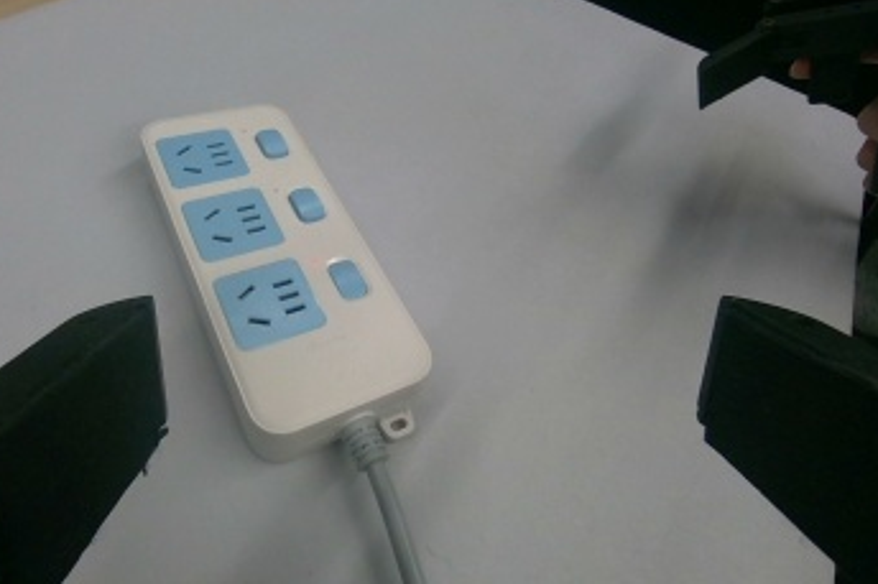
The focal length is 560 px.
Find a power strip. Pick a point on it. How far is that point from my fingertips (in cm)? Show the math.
Where the fingertips would meet: at (427, 315), depth ≈ 11.4 cm
Power strip: at (322, 348), depth ≈ 20.0 cm
Forward = object depth - fingertip depth = 20.0 - 11.4 = 8.6 cm
Right of the fingertips ≈ -3.0 cm
Down from the fingertips ≈ 1.8 cm
Straight-line distance = √(forward² + right² + down²) = √(8.6² + (-3.0)² + 1.8²) = 9.3 cm
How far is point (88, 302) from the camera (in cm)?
22.7
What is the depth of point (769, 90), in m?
0.444
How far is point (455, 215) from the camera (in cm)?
29.5
